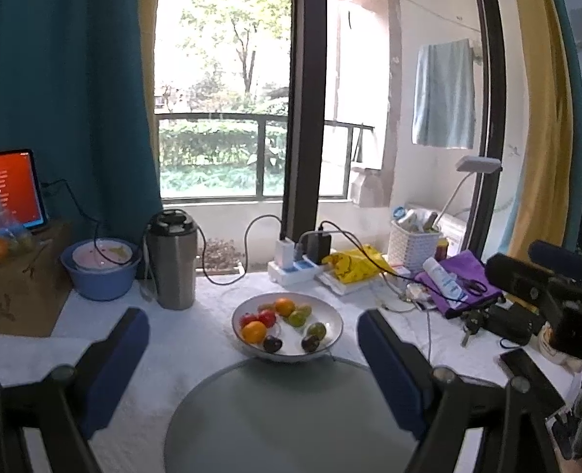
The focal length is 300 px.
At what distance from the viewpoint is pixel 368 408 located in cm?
33.0

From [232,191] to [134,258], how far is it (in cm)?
170.3

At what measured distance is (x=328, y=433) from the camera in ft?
0.963

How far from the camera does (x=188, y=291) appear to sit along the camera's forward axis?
0.498 meters

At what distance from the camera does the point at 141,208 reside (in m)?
0.496

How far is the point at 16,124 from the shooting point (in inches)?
14.00

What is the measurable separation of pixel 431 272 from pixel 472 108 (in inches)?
54.67

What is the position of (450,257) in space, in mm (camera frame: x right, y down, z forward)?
(405, 52, 669)

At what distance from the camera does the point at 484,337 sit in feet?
1.505

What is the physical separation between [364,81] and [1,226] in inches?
99.38

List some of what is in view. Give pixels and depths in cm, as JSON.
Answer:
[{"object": "round grey placemat", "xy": [277, 449], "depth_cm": 26.6}, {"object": "white-clothed worktop", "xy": [165, 333], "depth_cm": 42.9}]

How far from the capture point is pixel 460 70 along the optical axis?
4.521ft

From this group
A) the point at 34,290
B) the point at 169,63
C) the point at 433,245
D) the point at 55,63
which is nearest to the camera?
the point at 34,290

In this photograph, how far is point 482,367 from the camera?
387 millimetres

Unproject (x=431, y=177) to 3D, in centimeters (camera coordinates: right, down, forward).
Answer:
(115.8, -47.0, 220.9)

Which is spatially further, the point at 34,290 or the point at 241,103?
the point at 241,103

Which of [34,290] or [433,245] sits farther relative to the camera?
[433,245]

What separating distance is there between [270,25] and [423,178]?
1690 millimetres
